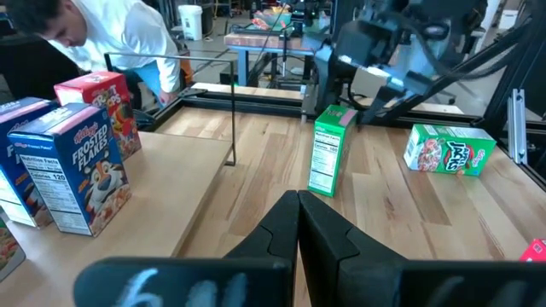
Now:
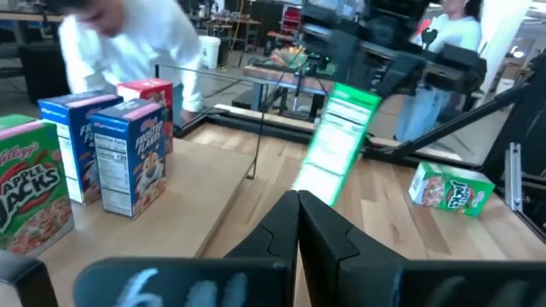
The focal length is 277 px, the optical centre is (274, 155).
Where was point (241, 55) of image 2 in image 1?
[226, 22]
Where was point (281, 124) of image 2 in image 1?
[265, 98]
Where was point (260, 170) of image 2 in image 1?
[242, 154]
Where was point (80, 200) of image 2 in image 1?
[33, 224]
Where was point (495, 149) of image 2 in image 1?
[497, 96]
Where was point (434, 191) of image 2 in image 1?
[431, 155]
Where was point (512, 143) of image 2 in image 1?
[515, 90]
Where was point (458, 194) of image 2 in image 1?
[456, 155]
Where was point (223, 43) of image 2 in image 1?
[205, 10]
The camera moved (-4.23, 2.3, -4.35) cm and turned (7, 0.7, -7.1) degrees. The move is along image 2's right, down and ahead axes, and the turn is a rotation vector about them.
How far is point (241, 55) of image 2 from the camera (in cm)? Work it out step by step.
Same point in image 1: (226, 22)
Lens distortion: small
Without the rotation = (226, 22) rotated by (-7, -0.7, 7.1) degrees = (239, 56)
Parallax in x = 239 - 241 = -2 px, too small to triangulate
Estimated depth ~ 519.9 cm
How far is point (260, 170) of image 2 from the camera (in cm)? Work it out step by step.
Same point in image 1: (242, 154)
Lens distortion: small
Without the rotation = (242, 154) rotated by (-7, -0.7, 7.1) degrees = (237, 184)
Parallax in x = 237 - 260 = -23 px
Pixels from centre = 237 - 274 = -37 px
Depth = (focal length * move right - pixels from centre * move ahead) / parallax = (277 * (-4.23) - (-37) * (-4.35)) / (-23) = (-1171.71 - 160.95) / (-23) = -1332.66 / (-23) = 57.9 cm
